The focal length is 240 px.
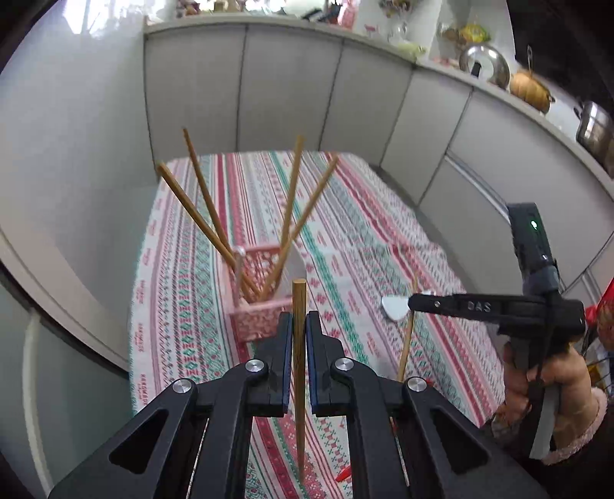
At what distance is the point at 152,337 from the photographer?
0.254 metres

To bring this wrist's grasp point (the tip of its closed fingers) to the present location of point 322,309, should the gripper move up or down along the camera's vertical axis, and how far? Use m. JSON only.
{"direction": "down", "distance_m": 0.037}

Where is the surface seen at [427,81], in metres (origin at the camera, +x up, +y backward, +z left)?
(0.835, -0.746, -0.595)

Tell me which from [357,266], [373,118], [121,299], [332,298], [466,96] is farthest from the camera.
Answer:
[373,118]

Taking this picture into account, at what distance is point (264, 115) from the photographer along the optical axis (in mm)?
875

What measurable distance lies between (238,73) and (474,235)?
3.695 ft

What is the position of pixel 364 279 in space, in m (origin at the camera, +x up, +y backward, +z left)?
(-0.033, -0.382, -0.106)

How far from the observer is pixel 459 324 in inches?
13.90

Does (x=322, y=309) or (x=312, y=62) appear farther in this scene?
(x=312, y=62)

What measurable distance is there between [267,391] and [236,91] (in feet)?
3.371

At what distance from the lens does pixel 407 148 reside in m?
1.012

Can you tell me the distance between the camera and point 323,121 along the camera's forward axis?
97.0 cm

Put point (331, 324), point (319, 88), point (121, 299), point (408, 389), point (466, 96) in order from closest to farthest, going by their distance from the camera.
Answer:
point (408, 389) → point (331, 324) → point (121, 299) → point (466, 96) → point (319, 88)

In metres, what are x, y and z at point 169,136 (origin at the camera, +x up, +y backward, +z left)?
(0.536, -0.808, 0.567)

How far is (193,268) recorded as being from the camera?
0.336 metres

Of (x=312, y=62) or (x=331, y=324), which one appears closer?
(x=331, y=324)

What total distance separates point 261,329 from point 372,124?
116.6cm

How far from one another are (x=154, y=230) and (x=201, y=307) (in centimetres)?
19.2

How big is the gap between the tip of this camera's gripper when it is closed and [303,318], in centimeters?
1.6

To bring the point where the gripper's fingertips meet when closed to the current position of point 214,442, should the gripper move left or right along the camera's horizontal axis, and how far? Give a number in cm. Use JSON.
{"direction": "left", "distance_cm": 2.2}

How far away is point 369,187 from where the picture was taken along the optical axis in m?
0.586

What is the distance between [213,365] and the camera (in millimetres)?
253

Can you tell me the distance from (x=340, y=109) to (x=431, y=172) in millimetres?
513

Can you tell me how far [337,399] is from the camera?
0.065m

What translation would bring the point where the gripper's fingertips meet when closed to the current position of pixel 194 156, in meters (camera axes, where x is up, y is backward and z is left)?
(0.121, -0.040, 0.088)

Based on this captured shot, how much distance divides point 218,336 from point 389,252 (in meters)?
0.336
